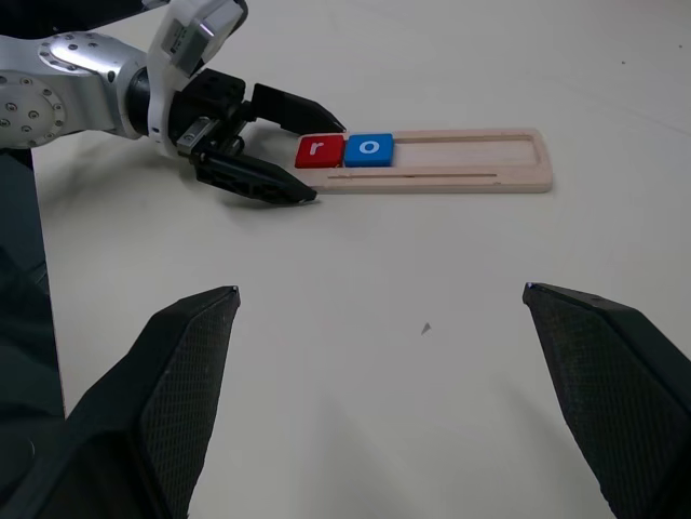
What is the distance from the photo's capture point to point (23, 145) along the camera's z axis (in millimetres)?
283

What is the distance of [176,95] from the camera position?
0.877 ft

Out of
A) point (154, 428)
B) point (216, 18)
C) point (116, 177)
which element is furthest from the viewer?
point (116, 177)

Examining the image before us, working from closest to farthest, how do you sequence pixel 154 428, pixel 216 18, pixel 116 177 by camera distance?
pixel 154 428 < pixel 216 18 < pixel 116 177

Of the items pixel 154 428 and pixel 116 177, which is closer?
pixel 154 428

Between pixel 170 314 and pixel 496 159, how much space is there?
245 mm

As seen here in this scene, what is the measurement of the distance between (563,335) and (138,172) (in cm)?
31.7

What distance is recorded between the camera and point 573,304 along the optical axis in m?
0.08

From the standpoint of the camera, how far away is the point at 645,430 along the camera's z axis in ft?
0.20

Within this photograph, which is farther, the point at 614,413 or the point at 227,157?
the point at 227,157

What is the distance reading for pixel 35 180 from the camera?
0.34 meters

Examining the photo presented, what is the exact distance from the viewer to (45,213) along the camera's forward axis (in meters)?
0.31

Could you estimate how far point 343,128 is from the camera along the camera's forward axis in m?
0.31

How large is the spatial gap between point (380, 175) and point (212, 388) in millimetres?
214

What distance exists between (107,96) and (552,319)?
0.29 meters

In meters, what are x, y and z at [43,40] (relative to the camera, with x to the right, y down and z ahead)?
(-0.193, -0.142, 0.275)

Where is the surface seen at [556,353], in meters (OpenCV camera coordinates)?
(0.046, 0.020, 0.089)

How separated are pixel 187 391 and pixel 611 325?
0.236ft

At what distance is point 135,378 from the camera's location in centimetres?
6.1

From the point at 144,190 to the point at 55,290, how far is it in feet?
0.29

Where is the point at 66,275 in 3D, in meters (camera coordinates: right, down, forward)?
(-0.172, 0.010, 0.265)

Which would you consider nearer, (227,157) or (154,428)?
(154,428)

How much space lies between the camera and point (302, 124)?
31.1 cm
